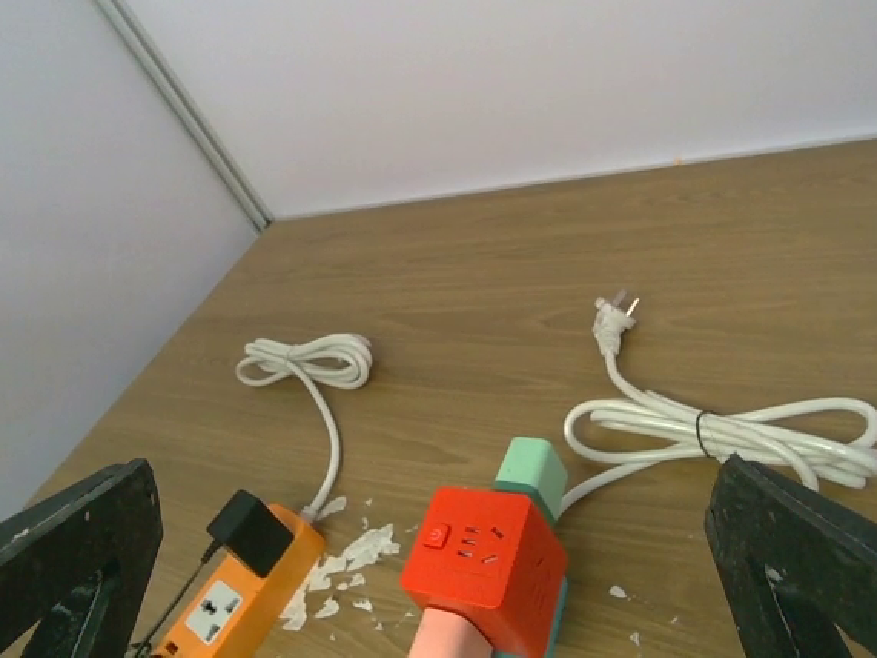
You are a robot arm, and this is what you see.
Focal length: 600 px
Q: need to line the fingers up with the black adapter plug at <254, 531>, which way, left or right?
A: Left.
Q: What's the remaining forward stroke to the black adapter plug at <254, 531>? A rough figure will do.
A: 22 centimeters.
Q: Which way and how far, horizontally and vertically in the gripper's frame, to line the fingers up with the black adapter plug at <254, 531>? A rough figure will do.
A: 12 centimeters left and 25 centimeters down.
